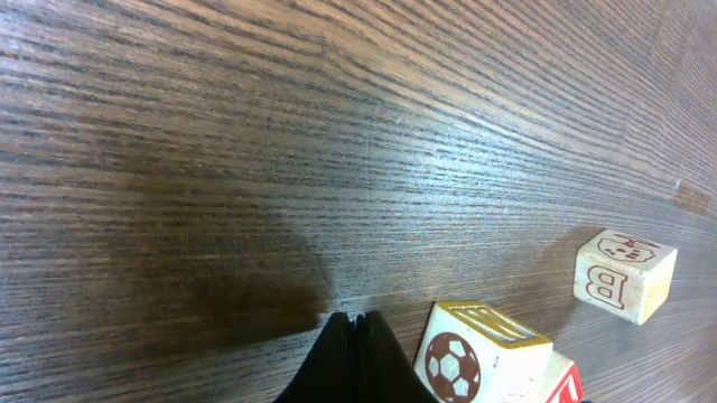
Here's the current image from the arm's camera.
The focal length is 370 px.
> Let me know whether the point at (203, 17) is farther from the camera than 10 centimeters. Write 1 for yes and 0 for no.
0
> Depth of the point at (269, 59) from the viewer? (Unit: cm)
around 7.6 centimeters
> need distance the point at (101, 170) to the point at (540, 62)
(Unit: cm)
around 13.3 centimeters
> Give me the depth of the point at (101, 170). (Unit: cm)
around 6.5 centimeters
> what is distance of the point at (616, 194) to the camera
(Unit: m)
around 0.188 meters
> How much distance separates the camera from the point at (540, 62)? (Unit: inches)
around 5.0 inches
